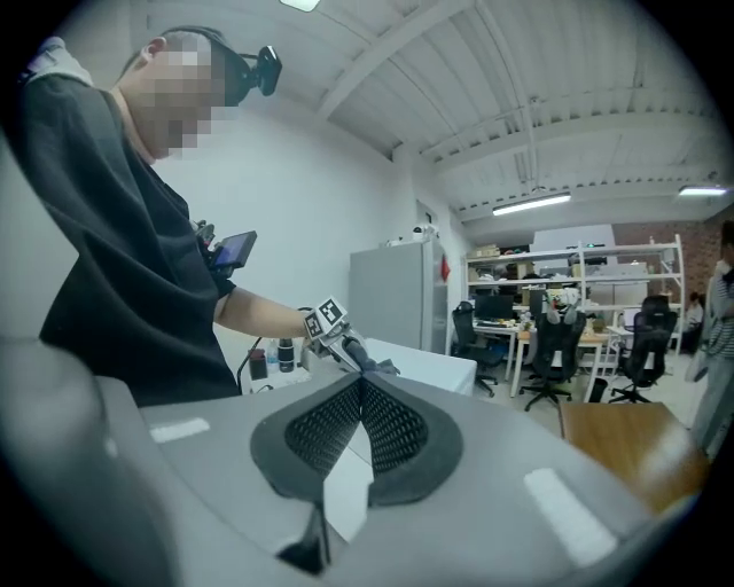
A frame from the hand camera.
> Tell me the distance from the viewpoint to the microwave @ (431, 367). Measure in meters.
Close to 0.436 m.
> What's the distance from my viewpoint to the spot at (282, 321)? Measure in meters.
0.412 m or so.
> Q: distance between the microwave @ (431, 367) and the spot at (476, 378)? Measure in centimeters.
It comes to 212.9 cm.
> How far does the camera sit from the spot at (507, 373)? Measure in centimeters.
Around 188.2 cm.
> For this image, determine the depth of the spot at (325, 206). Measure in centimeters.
Roughly 117.6 cm from the viewpoint.
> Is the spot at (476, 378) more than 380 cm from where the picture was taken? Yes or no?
no
